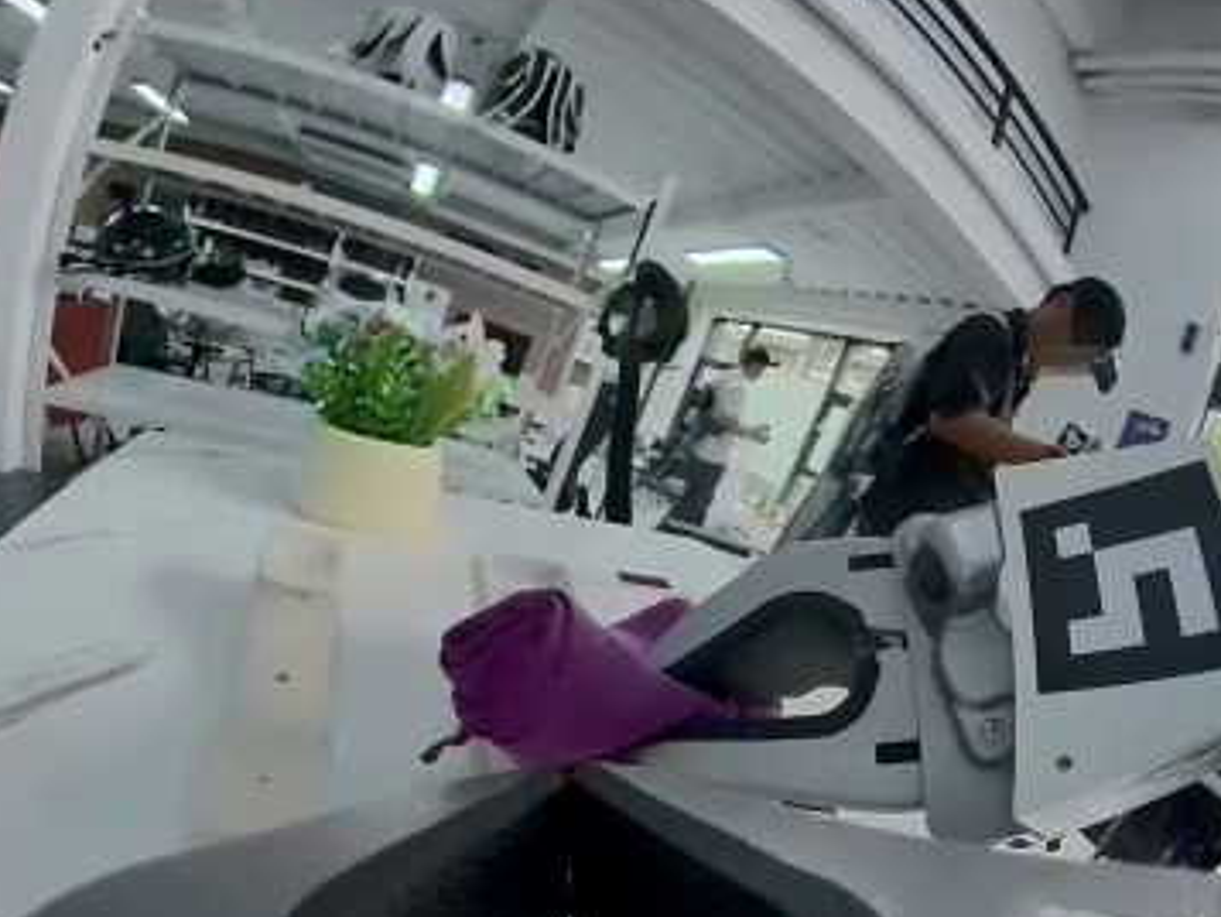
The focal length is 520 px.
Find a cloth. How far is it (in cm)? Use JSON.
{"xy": [555, 686], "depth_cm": 16.6}
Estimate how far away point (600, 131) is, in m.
3.037
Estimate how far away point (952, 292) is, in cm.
318.2
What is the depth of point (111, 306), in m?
1.644
